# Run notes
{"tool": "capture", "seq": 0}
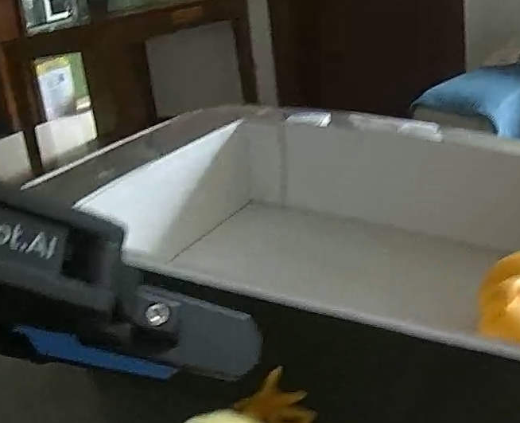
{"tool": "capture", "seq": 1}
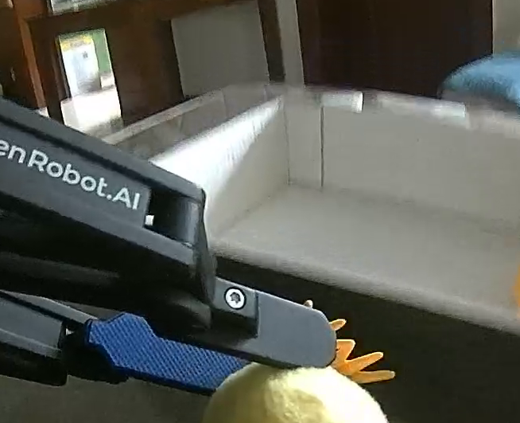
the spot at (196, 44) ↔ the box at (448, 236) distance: 2.75 metres
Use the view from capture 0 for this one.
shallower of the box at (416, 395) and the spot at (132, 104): the box at (416, 395)
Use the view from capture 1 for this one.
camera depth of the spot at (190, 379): 0.17 metres
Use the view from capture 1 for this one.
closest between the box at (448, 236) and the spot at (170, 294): the spot at (170, 294)
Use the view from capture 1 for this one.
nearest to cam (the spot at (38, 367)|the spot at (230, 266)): the spot at (38, 367)
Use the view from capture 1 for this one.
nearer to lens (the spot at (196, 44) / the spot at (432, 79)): the spot at (432, 79)
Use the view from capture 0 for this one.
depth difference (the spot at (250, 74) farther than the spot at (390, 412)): 2.46 metres
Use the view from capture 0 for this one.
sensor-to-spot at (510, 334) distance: 0.21 metres
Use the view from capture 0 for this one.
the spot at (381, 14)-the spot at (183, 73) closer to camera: the spot at (381, 14)
